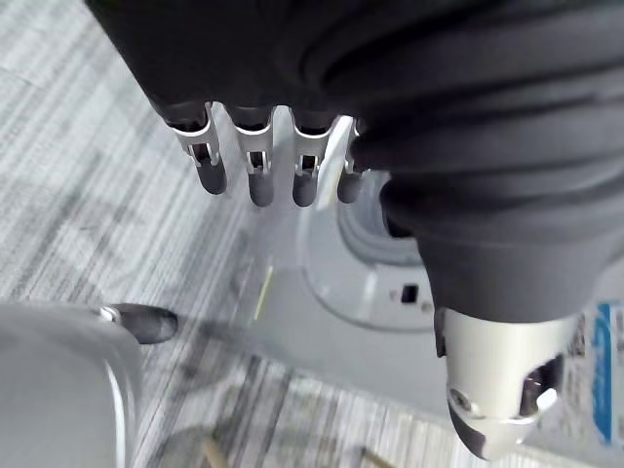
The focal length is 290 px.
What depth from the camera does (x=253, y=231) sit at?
65.0 cm

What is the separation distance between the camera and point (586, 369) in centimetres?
16.8

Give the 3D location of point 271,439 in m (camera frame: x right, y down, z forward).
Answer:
(-0.100, 0.408, 0.618)

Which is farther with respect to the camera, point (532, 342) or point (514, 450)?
point (514, 450)

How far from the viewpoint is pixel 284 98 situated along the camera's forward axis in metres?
0.07

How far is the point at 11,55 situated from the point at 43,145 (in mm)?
155

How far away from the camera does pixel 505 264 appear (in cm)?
7.1

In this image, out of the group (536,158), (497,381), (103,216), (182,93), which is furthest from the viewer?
(103,216)

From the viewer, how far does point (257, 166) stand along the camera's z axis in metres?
0.15

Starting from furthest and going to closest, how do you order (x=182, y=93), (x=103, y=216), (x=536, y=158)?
(x=103, y=216)
(x=182, y=93)
(x=536, y=158)

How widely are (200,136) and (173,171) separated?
0.52m

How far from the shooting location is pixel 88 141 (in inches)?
20.04

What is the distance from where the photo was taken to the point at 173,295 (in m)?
0.56

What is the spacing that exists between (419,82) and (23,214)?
63.1 centimetres

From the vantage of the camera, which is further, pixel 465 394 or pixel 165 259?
pixel 165 259

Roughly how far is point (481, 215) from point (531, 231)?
1.0 centimetres

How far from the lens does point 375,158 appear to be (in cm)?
6.7

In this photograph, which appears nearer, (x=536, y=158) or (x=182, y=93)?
(x=536, y=158)

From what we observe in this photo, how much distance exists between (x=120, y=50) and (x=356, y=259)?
1.006ft

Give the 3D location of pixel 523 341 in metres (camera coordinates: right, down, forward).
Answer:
(0.063, 0.030, 0.091)

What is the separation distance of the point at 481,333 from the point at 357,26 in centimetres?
9.2

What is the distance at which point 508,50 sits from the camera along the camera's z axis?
41 millimetres

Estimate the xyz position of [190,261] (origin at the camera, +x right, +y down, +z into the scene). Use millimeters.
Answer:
(-253, 34, 578)
